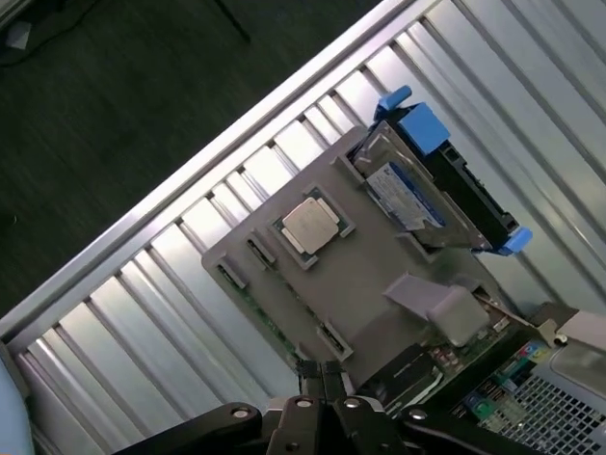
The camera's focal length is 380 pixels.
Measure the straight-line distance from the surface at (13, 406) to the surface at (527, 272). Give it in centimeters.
approximately 50.2 centimeters
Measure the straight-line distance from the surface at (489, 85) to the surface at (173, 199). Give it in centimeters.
approximately 34.1 centimeters
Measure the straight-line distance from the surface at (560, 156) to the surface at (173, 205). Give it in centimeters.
approximately 39.5 centimeters
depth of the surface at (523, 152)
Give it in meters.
approximately 0.387 meters
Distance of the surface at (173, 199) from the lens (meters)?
approximately 0.378 meters
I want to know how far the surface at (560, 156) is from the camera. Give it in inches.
approximately 15.2 inches
